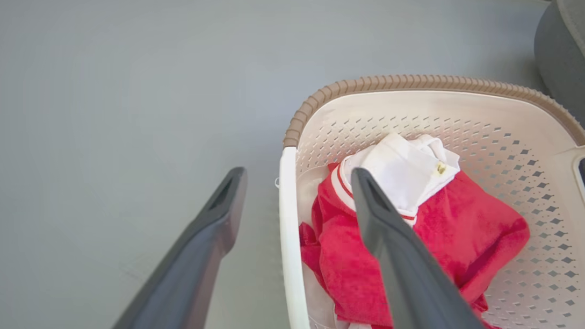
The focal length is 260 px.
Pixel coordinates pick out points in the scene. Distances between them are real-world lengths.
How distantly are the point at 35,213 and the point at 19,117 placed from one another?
0.113 metres

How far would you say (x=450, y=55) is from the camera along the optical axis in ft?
1.215

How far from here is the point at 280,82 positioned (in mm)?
332

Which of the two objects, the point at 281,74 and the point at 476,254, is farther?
the point at 281,74

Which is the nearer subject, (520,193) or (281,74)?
(520,193)

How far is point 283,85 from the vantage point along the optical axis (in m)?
0.331

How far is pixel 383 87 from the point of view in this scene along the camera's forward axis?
196mm

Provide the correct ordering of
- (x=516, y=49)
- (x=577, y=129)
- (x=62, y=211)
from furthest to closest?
(x=516, y=49) > (x=62, y=211) > (x=577, y=129)

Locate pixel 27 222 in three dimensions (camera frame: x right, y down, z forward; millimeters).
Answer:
(-276, 61, 258)

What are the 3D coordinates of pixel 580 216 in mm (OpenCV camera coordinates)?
(223, 41, 194)

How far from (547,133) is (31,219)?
49.5 cm

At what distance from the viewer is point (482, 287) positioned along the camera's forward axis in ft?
0.655

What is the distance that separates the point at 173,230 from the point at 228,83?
0.186 meters

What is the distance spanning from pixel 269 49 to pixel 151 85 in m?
0.156

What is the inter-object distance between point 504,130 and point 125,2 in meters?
0.472

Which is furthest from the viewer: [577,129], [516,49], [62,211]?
[516,49]

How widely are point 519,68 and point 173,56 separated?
1.626 feet

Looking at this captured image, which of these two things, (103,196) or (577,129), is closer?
(577,129)

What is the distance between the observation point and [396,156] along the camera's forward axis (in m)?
0.199

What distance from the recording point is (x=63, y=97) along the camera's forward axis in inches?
11.87

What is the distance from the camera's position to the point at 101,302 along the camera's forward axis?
0.250m

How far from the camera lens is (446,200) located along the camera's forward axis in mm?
202

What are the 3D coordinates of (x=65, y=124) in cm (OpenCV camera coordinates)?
(-26.5, -4.7, 29.4)
